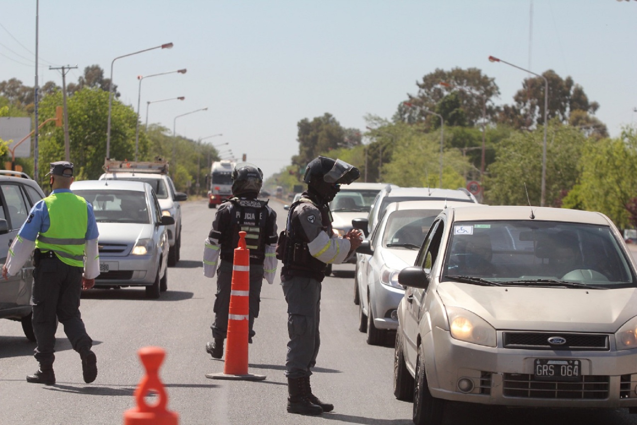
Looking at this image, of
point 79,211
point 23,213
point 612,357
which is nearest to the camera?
point 612,357

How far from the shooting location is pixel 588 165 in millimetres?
57562

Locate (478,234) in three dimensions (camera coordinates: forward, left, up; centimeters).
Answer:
(744, -118, -16)

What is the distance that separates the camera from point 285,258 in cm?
729

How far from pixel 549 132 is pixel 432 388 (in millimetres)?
71859

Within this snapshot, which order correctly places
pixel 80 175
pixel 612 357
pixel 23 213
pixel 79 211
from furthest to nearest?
pixel 80 175
pixel 23 213
pixel 79 211
pixel 612 357

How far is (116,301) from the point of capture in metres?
14.8

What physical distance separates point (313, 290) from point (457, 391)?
1.50 m

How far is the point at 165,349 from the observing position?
10.2m

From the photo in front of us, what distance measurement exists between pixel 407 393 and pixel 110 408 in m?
2.31

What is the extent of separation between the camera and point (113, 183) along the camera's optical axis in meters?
17.2

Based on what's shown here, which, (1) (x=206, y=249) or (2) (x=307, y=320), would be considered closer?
(2) (x=307, y=320)

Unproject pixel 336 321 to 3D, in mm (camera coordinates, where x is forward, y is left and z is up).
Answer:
(13289, -232, -1441)

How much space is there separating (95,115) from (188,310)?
50.3m

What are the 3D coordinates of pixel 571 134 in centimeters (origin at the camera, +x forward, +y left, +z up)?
(7612, -1918, 589)

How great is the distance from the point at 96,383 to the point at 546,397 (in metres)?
3.93

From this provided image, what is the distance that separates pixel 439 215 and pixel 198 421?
8.29 ft

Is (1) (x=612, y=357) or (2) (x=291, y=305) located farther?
(2) (x=291, y=305)

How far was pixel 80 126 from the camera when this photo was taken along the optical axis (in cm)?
6216

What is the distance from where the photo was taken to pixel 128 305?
1427cm

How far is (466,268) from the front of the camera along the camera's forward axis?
7.18m

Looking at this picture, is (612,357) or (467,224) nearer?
(612,357)

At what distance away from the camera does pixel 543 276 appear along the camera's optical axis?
7121 millimetres
